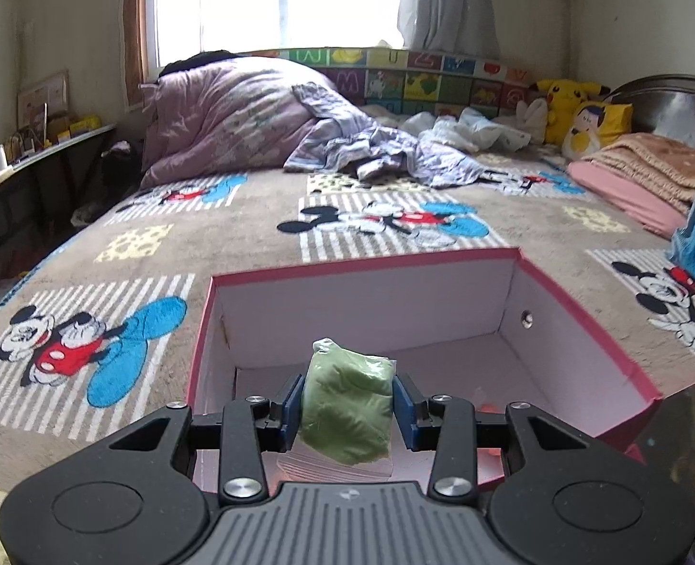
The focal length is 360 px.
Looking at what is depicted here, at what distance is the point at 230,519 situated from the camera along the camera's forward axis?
4.9cm

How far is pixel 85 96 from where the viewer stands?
1.25 m

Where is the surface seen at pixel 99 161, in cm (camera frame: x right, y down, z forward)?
(-123.7, -61.7, 140.3)

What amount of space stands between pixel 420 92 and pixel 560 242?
122.5 cm

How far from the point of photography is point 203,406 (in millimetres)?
196

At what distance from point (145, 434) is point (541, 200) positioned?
915mm

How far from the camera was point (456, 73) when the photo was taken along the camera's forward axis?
1.43 metres

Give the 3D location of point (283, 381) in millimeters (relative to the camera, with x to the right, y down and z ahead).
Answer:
(-59, 90, 315)

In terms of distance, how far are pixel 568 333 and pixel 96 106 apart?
1981 mm

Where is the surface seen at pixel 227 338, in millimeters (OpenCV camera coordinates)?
(-107, 50, 305)

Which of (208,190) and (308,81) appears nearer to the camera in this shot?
(208,190)

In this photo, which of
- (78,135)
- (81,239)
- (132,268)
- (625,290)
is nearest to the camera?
(625,290)

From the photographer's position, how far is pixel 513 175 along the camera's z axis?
3.206ft

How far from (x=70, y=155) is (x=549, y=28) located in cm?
259.5

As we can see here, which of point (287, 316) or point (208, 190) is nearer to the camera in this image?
point (287, 316)

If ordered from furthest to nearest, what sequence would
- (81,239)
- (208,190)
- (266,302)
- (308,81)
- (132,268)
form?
(308,81)
(208,190)
(81,239)
(132,268)
(266,302)

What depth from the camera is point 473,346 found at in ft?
1.15

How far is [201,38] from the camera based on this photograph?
50.82 inches

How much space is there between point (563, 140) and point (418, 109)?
2.348ft

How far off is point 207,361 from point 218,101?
104.5cm

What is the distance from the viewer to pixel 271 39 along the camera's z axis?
4.418 feet

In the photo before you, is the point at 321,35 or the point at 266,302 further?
the point at 321,35

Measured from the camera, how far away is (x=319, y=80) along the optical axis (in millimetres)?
1195
